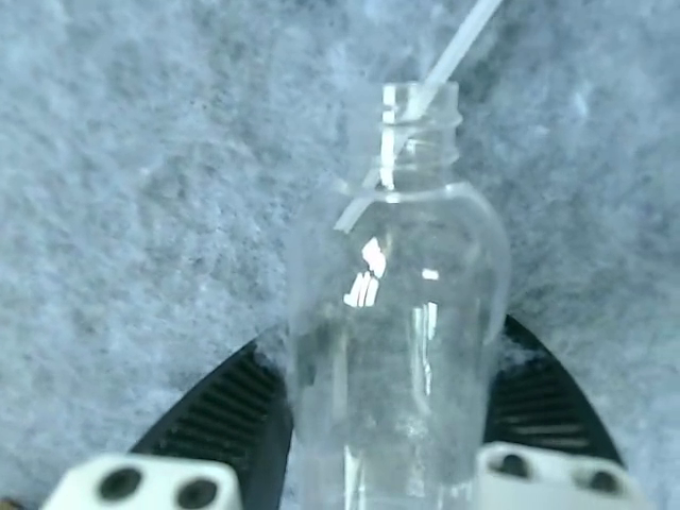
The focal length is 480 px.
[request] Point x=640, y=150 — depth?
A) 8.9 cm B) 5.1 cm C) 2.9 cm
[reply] A
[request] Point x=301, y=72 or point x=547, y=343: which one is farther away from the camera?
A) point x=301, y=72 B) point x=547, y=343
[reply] B
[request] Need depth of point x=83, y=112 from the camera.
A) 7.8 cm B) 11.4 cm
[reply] A
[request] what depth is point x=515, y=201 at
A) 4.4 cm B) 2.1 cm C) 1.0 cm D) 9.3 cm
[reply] D
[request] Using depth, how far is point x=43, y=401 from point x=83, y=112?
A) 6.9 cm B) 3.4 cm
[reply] A
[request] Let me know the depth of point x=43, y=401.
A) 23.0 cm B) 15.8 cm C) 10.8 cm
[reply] C
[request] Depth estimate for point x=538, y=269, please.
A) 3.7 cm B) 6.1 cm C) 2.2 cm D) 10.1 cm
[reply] D
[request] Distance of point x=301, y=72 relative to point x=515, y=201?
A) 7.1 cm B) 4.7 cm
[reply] B
